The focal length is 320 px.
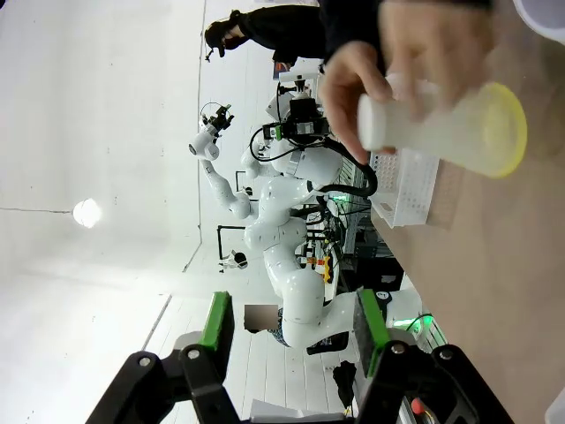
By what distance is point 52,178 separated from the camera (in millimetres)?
3860

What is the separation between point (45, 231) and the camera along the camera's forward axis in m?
3.91

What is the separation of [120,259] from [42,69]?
300.4 centimetres

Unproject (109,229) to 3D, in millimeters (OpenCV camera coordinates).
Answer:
(-2782, 177, 4527)

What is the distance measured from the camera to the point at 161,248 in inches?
182.28

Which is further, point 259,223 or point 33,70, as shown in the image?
point 33,70

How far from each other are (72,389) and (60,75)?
4.04 m

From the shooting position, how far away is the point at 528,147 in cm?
30.0

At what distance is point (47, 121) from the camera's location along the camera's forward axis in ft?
11.47

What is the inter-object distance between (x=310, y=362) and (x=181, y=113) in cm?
345.9

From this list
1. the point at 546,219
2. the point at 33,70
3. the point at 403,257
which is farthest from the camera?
the point at 33,70

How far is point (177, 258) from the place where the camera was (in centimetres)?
445.6

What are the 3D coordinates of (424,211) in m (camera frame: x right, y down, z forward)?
(0.271, -0.013, 0.581)

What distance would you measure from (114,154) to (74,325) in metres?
2.44

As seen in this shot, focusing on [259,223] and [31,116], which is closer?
[259,223]

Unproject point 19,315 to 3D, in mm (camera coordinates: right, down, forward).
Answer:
(-3126, 1151, 2669)

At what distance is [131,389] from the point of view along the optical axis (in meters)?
0.08

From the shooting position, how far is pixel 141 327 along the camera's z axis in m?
3.13

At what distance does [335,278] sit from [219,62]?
10.509ft

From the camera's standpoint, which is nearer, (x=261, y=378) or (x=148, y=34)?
(x=261, y=378)

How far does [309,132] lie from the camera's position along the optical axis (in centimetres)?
55.4

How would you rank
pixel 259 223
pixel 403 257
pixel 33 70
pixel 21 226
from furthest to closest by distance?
pixel 21 226 > pixel 33 70 > pixel 259 223 > pixel 403 257

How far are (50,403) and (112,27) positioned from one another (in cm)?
448.4
